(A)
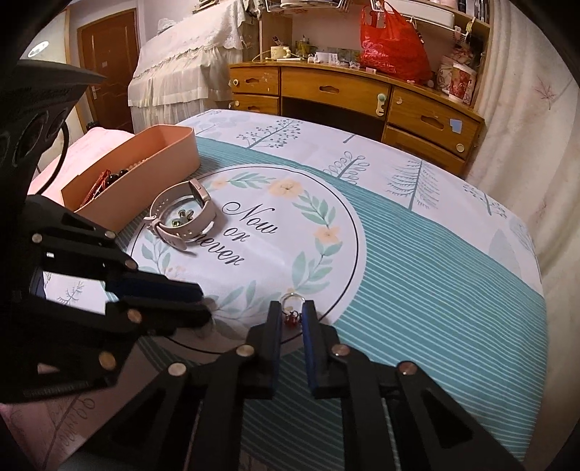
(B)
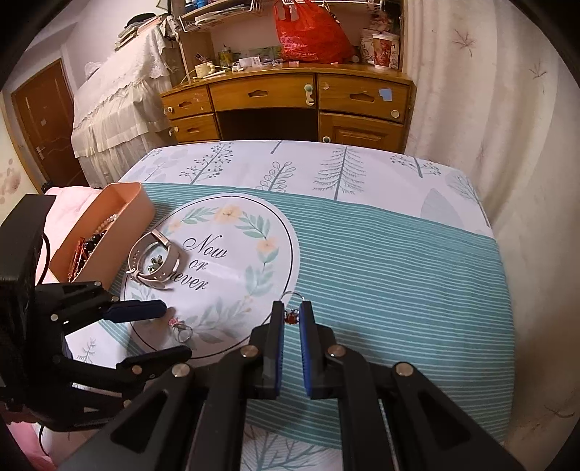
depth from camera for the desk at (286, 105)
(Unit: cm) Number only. 75.1
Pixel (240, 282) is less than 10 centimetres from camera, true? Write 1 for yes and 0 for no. 0
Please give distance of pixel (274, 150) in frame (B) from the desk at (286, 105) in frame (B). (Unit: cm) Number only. 59.7
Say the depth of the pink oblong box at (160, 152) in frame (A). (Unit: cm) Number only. 17.8
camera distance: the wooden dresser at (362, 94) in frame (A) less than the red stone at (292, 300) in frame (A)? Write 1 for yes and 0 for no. 0
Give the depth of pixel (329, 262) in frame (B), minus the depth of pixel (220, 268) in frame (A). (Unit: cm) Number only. 4.4
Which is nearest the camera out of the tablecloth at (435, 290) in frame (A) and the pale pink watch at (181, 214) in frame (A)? tablecloth
